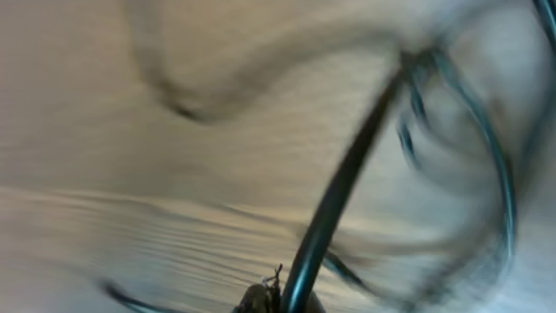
### Give me the depth of the spot at pixel (91, 49). Measure in cm. Leave out the unit.
31

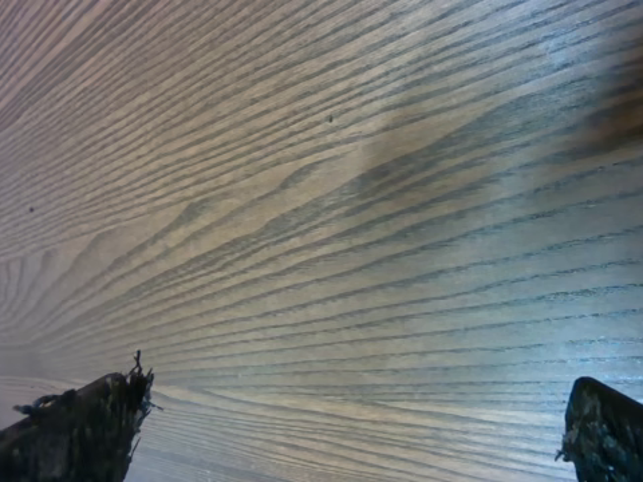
### Give me the depth of the spot at pixel (533, 454). Measure in cm. Leave out the unit.
17

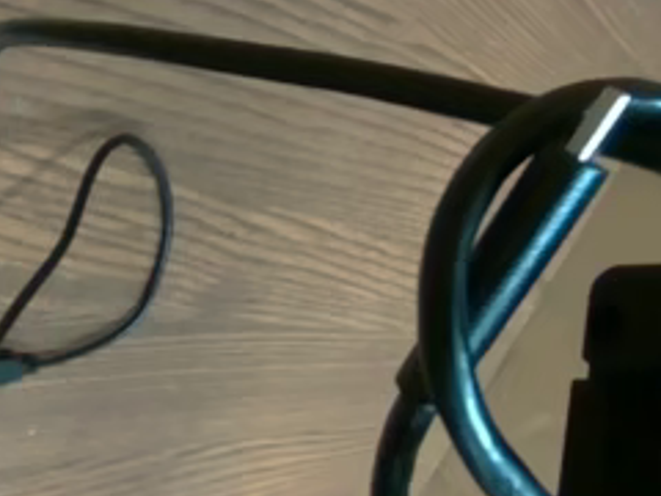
### Give me the depth of the spot at pixel (304, 345). Measure in cm. Leave out the unit.
60

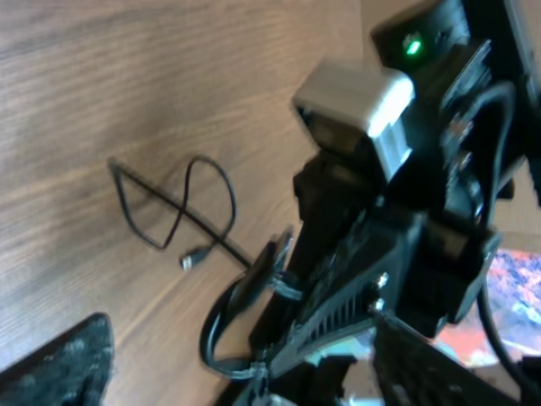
### Give me the depth of the spot at pixel (209, 210). Measure in cm. Leave out the unit.
45

